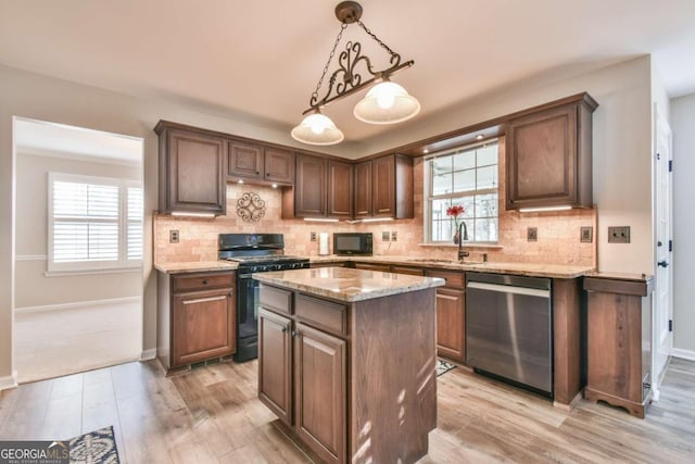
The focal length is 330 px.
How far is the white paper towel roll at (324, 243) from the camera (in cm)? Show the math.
Edge pixels: (323, 232), (323, 255)
Actual span ≈ 33.3 cm
Apparent span = 255 - 232 = 23 px
Depth = focal length × actual span / apparent span = 330 × 33.3 / 23 = 477.8 cm
